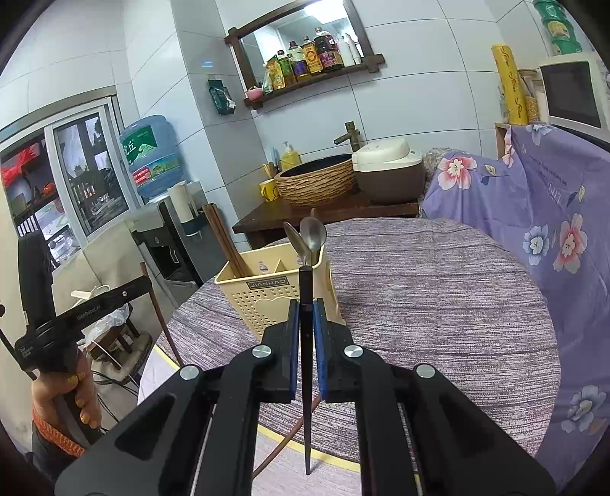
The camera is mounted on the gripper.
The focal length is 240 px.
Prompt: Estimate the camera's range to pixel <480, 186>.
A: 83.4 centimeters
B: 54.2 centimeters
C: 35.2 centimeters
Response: B

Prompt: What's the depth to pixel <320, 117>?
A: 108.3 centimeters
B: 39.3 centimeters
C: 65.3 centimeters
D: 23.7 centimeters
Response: A

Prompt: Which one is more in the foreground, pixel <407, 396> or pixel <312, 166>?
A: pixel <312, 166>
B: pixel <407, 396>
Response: B

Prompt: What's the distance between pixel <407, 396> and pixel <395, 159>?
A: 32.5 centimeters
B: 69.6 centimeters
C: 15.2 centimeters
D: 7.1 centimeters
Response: B

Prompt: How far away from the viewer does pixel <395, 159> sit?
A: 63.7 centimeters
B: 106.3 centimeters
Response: A

